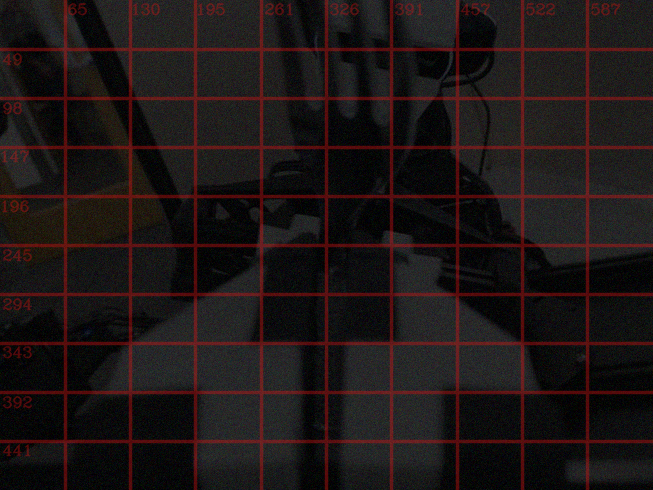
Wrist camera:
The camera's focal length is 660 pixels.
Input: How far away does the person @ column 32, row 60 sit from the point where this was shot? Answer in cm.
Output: Around 422.3 cm.
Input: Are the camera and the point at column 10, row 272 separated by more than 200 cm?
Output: yes
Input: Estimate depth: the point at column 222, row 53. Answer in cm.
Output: About 73.1 cm.
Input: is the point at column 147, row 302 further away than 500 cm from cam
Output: no
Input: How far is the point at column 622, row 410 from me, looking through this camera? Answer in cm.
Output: Roughly 51.3 cm.
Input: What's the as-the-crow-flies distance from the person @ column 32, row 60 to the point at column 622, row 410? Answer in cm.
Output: About 445.8 cm.
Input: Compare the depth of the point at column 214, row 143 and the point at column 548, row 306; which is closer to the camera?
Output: The point at column 548, row 306.
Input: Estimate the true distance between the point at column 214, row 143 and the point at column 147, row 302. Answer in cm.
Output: About 206.6 cm.
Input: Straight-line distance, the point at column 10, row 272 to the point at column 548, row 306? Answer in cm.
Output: It comes to 366.6 cm.
